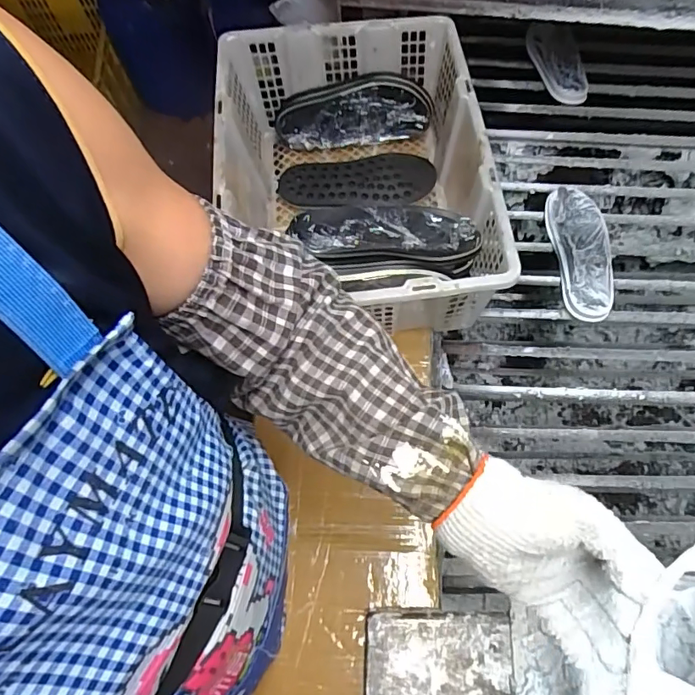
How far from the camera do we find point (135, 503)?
0.257 meters

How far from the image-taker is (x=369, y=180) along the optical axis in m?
0.806

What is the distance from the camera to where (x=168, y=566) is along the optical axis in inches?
11.03

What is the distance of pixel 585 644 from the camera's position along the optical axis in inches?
13.38

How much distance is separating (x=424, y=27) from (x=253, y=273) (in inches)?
25.18

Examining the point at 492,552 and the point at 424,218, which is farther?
the point at 424,218

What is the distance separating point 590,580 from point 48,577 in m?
0.338

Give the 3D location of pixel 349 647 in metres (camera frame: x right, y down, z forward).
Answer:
(0.004, 0.338, 0.560)

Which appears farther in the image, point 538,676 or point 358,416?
point 538,676

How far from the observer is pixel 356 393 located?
1.192 feet

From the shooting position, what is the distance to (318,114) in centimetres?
82.5

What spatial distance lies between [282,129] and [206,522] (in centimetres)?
70.8

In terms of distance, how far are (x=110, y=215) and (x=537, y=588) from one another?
0.350m

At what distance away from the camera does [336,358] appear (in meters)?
0.379

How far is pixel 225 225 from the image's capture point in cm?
32.1

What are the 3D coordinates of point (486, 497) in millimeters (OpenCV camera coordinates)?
(93, 100, 323)

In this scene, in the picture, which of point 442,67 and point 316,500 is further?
point 442,67

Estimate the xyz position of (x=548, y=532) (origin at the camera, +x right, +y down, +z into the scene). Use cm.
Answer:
(12.9, 11.8, 30.6)

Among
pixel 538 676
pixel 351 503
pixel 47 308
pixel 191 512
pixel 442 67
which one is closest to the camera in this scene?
pixel 47 308

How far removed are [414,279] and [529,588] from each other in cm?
33.8

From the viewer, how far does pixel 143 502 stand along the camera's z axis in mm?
262

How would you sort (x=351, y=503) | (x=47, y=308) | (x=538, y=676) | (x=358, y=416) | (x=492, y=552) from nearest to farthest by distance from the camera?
(x=47, y=308) → (x=492, y=552) → (x=358, y=416) → (x=538, y=676) → (x=351, y=503)

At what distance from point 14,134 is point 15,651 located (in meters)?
0.201
